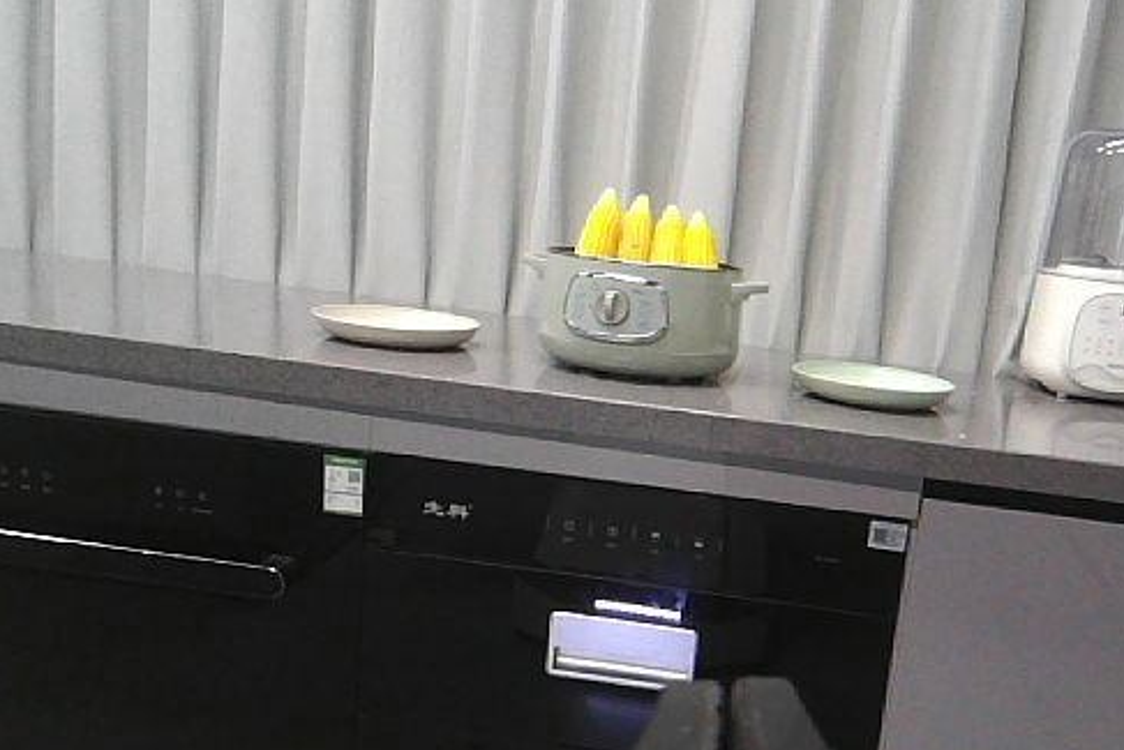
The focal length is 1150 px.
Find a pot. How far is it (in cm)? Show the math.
Pixel: (617, 317)
Endpoints: (540, 304), (737, 327)
Apparent size = √((737 − 540)² + (327 − 304)²) = 198 px
Actual size ≈ 23.0 cm
Distance = focal length × actual size / apparent size = 1150 × 23.0 / 198 = 133.6 cm
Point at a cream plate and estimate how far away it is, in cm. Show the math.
Pixel: (432, 328)
Endpoints: (316, 317), (472, 335)
Apparent size = √((472 − 316)² + (335 − 317)²) = 157 px
Actual size ≈ 17.7 cm
Distance = focal length × actual size / apparent size = 1150 × 17.7 / 157 = 129.6 cm
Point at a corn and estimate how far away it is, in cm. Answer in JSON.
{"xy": [668, 227], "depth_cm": 145.9}
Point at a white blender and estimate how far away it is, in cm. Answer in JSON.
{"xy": [1113, 296], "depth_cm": 153.8}
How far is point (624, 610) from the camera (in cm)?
126.0
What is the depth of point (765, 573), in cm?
123.8
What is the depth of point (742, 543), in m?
1.23
